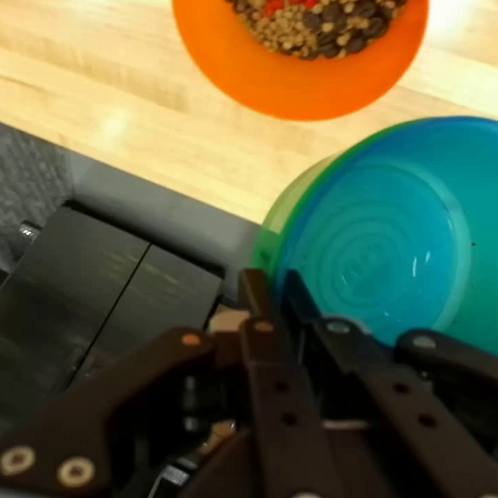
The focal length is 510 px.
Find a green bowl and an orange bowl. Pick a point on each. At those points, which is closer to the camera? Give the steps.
Green bowl: pixel (430, 243), depth ~ 20.2 cm
Orange bowl: pixel (292, 90), depth ~ 28.0 cm
Comparison: 20.2 < 28.0
Closer to the camera: green bowl
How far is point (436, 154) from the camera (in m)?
0.18
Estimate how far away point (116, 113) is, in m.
0.41
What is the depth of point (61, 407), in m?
0.10
